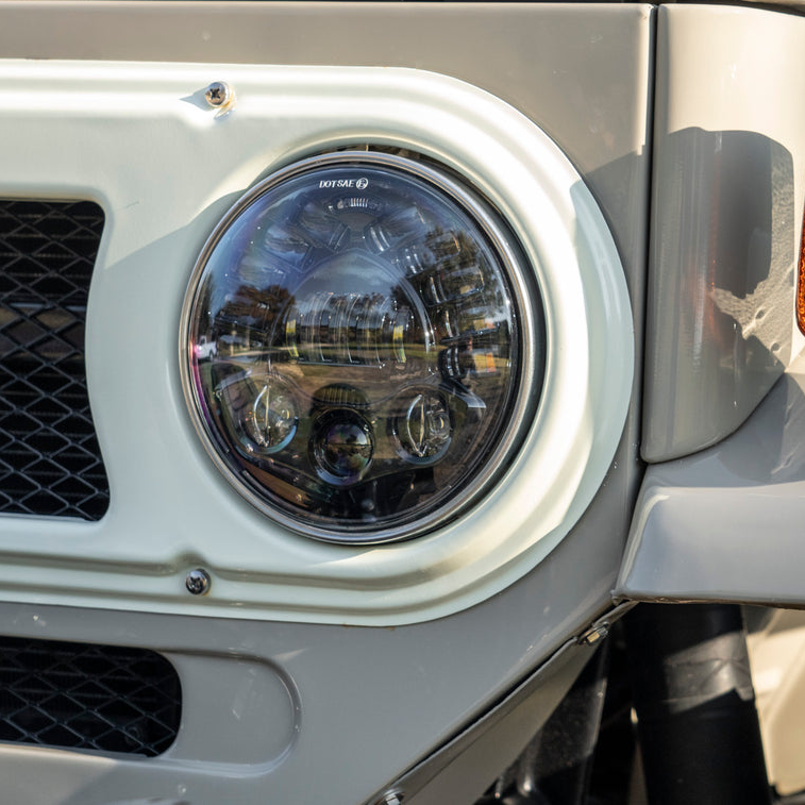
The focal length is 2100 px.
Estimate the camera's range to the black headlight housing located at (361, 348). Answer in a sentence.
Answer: Measured from the camera, the black headlight housing located at (361, 348) is 965 millimeters away.
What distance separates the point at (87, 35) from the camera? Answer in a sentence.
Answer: Seen from the camera, the point at (87, 35) lies at a depth of 1044 millimeters.
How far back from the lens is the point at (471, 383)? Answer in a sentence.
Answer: The range from the camera to the point at (471, 383) is 970 millimeters.
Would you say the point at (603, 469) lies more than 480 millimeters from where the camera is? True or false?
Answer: True
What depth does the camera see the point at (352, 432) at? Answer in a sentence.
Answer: The camera depth at the point at (352, 432) is 976 millimeters.
